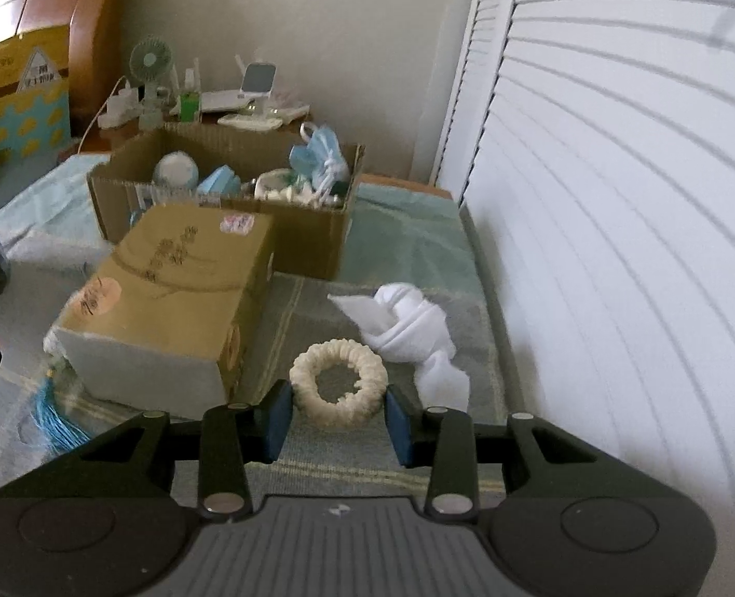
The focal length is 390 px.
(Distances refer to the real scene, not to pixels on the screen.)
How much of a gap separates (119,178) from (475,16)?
782 mm

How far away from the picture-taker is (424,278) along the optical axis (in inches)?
12.41

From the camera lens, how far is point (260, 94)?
671mm

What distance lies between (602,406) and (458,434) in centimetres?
13.2

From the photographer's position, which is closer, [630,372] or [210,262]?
[630,372]

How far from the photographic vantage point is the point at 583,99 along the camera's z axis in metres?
0.211

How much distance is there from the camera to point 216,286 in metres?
0.190

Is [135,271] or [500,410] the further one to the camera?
[500,410]

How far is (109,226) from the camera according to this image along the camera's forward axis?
0.921 feet

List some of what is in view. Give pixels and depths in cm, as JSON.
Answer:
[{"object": "small green fan", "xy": [151, 63], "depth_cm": 61.6}, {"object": "cream scrunchie", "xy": [338, 383], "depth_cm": 22.4}, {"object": "white slatted doors", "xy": [612, 206], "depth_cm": 18.1}, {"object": "open cardboard box", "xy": [308, 238], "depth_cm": 27.3}, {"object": "knotted white cloth", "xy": [412, 330], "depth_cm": 21.3}]

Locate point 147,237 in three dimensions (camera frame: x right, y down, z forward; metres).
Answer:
(-0.136, -0.039, 0.211)

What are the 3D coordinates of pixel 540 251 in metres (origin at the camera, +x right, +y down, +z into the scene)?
(0.129, -0.035, 0.268)

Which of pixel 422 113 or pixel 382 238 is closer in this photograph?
pixel 382 238

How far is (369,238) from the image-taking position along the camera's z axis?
0.351 meters

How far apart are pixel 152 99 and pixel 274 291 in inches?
27.69

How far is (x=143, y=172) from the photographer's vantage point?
333mm

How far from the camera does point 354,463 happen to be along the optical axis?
0.190 metres

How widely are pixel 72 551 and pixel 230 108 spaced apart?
2.957ft
